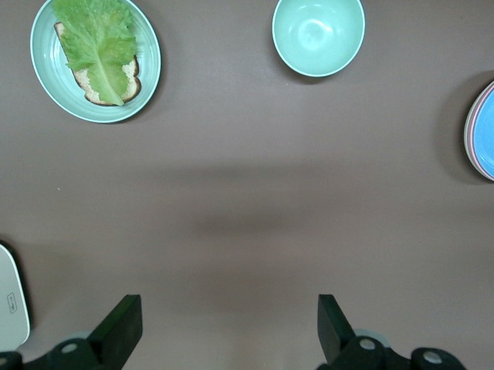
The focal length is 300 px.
> Report the horizontal and vertical correction that brings the gripper in line with the green bowl at (318, 34). Measure in metres.
0.119 meters right and 0.278 meters up, then it's aligned.
> In this picture, how far from the camera is the green bowl at (318, 34), in metres?
About 0.470 meters from the camera.
